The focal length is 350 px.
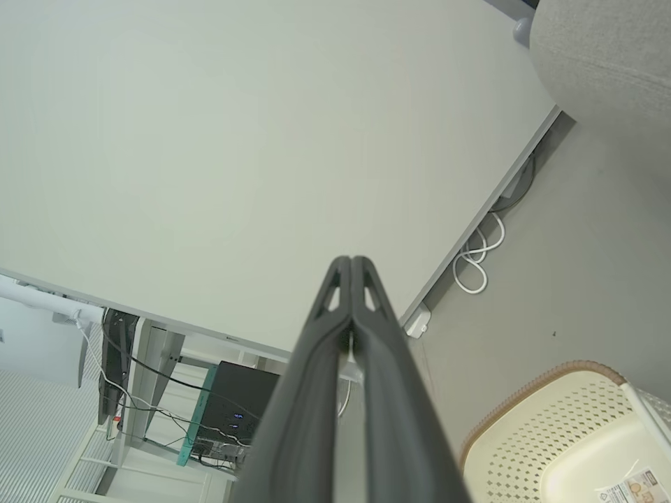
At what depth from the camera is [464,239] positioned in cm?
81.3

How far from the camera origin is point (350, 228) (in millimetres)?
797

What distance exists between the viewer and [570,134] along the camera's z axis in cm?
68.2

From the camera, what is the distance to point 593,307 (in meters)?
0.520

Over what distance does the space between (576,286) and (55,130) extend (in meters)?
1.017

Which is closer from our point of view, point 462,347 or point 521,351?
point 521,351

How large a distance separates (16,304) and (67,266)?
322mm

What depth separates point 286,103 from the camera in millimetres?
647

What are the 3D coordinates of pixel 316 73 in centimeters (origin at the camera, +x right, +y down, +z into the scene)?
(-3.6, -32.5, 61.8)

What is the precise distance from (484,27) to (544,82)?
29.0 cm

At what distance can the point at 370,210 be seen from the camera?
0.772m

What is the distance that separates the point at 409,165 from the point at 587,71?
0.454 m

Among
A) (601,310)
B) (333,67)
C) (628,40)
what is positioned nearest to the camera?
(628,40)

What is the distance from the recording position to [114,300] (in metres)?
0.916

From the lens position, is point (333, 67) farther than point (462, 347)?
No

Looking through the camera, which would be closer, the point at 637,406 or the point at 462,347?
the point at 637,406

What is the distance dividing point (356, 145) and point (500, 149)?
0.305 metres

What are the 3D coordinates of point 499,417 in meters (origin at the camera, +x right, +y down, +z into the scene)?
(0.221, 0.225, 0.447)

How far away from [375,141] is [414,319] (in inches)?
20.88

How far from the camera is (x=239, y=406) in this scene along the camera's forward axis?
6.087 feet

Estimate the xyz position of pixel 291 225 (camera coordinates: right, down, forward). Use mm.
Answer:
(-102, -61, 792)

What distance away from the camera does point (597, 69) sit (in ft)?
0.818

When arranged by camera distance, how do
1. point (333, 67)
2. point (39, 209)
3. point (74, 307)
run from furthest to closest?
point (74, 307), point (39, 209), point (333, 67)
